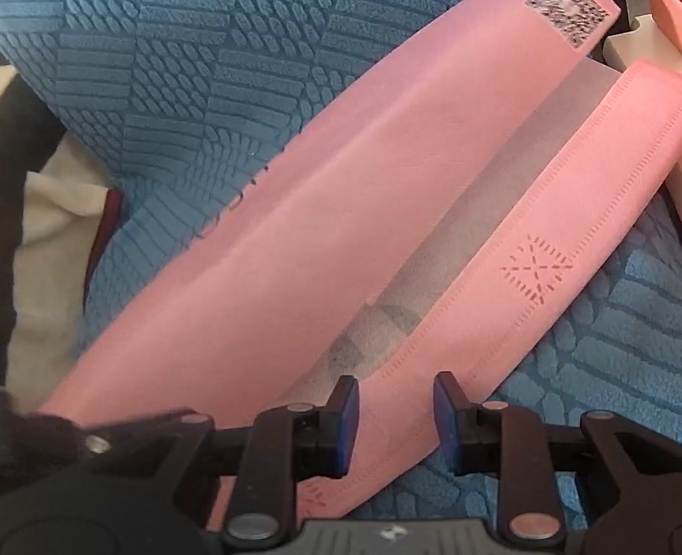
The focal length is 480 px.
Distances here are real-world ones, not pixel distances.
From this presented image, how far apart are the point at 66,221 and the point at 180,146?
103mm

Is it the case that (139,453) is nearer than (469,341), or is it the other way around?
(139,453)

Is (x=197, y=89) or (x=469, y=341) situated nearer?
(x=469, y=341)

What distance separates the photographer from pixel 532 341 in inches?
5.88

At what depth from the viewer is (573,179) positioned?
0.157 meters

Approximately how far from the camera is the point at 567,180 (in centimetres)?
15.7

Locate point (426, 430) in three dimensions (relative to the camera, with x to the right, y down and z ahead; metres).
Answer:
(0.025, 0.046, 0.135)

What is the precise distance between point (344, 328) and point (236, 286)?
39 mm

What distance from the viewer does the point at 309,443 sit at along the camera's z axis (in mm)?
88

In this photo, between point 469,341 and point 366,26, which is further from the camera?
point 366,26

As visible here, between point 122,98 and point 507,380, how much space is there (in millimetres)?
303

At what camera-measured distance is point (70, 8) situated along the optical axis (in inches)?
9.36

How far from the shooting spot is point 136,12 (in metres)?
0.246

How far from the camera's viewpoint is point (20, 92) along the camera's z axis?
0.295 meters

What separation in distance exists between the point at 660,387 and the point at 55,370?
338mm

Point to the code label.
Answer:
(567,10)

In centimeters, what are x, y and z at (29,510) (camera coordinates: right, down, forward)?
(-4.7, 3.4, 5.3)

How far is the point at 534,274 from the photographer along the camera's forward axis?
0.151 metres
